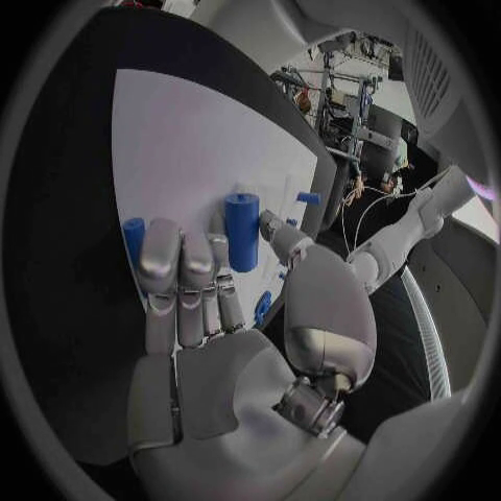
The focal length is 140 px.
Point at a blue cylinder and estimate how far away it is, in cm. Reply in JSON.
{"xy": [133, 229], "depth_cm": 6.6}
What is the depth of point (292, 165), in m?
0.214
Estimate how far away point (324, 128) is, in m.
0.977
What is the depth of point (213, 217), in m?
0.135
